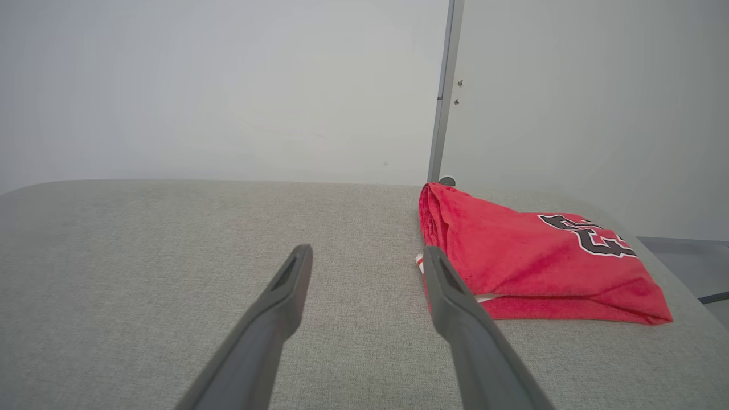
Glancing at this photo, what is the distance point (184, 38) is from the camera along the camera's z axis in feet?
1.723

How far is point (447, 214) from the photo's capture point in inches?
11.33

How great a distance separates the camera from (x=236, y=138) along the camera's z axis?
62.9cm

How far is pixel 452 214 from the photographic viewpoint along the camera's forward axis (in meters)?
0.294

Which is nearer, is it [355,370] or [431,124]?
[355,370]

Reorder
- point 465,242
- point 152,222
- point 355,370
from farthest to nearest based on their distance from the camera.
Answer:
1. point 152,222
2. point 465,242
3. point 355,370

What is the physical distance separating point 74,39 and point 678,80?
4.137 feet

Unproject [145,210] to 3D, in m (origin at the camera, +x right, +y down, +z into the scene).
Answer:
(-0.311, 0.008, 0.387)

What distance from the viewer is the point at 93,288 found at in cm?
26.8

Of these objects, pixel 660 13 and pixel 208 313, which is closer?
pixel 208 313

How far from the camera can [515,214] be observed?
0.332 metres

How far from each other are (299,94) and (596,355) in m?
0.591

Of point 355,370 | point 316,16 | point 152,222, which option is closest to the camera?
point 355,370

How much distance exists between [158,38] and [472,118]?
670 mm

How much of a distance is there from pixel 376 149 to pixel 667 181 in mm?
753

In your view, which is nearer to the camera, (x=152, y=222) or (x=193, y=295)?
(x=193, y=295)

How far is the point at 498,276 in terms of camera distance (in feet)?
0.779

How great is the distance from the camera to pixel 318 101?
1.902 feet

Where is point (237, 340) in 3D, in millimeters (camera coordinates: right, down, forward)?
(-30, 32, 65)

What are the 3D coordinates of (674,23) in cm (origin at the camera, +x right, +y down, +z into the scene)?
(59.8, -35.5, 50.5)

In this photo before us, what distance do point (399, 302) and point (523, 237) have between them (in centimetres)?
14.3

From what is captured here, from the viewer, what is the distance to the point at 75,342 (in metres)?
0.222

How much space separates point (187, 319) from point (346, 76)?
48.6cm
